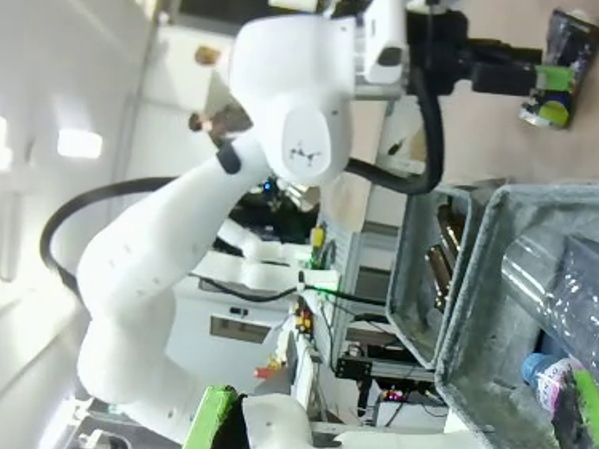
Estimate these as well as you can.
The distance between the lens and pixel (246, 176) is 62 centimetres.
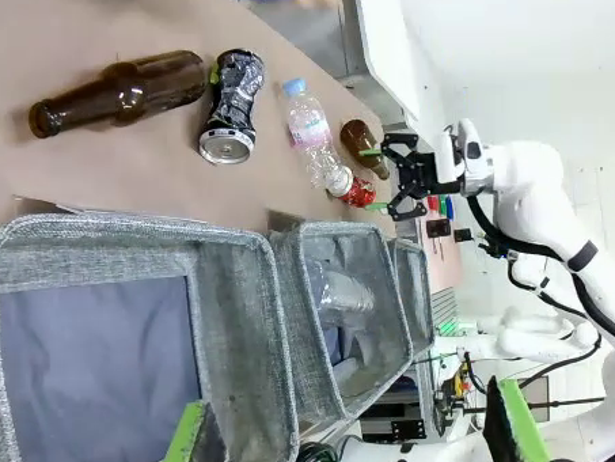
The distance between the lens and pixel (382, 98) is 149 centimetres.
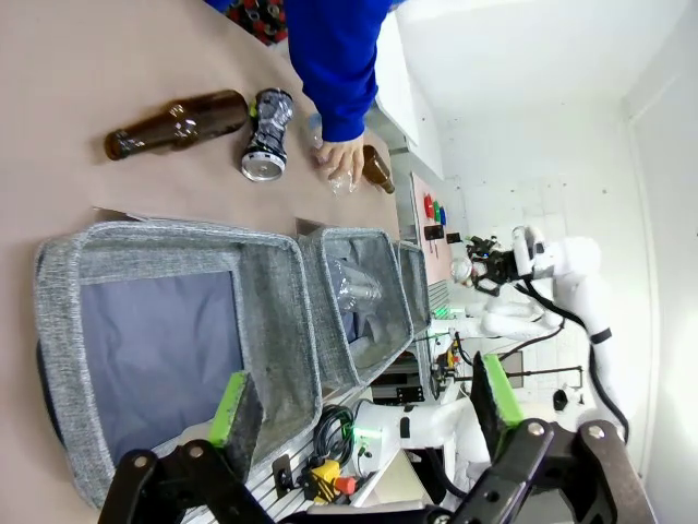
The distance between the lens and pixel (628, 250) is 297 centimetres.
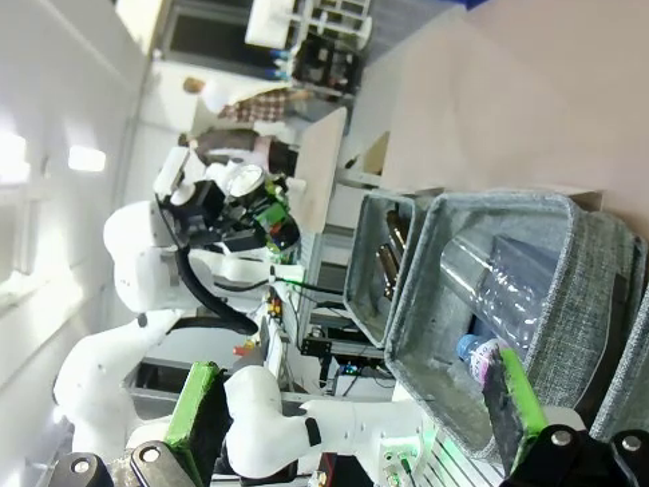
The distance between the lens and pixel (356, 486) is 190 centimetres.
